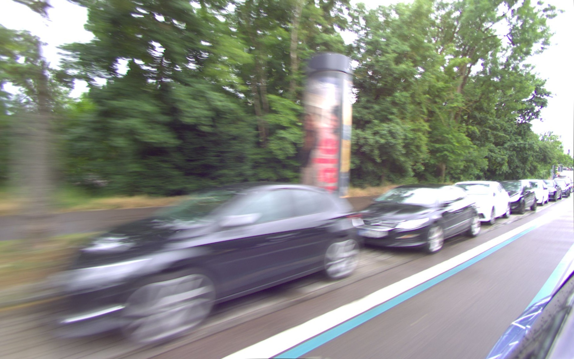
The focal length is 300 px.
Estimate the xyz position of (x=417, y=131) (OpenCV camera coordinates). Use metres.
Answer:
(8.15, -2.59, 18.05)

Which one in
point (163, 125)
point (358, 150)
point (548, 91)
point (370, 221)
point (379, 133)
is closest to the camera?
point (370, 221)

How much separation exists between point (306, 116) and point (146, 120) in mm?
5461

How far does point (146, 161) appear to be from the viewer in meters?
10.3

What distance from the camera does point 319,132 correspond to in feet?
28.6

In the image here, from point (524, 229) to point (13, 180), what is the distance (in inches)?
649

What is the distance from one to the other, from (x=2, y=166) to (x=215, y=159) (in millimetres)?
7537

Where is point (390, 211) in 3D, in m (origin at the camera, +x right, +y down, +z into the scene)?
(2.25, 0.72, 6.23)

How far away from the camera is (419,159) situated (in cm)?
2241

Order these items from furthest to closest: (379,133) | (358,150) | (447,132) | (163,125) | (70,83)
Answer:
(447,132) → (358,150) → (379,133) → (163,125) → (70,83)

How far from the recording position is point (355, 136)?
1742 cm

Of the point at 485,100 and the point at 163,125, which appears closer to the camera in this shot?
the point at 163,125

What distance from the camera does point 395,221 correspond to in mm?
6035

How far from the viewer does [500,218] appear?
36.8 ft

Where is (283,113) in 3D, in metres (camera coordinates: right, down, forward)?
(0.04, -2.83, 14.01)

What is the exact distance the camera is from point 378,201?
23.8 feet

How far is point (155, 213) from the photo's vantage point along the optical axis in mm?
4187

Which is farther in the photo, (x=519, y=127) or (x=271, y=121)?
(x=519, y=127)

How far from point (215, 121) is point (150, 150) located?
2577 mm

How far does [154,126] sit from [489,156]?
35658mm

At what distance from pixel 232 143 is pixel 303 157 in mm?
3628

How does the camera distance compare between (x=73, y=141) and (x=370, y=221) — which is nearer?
(x=370, y=221)

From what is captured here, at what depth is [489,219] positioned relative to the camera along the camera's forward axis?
9700mm
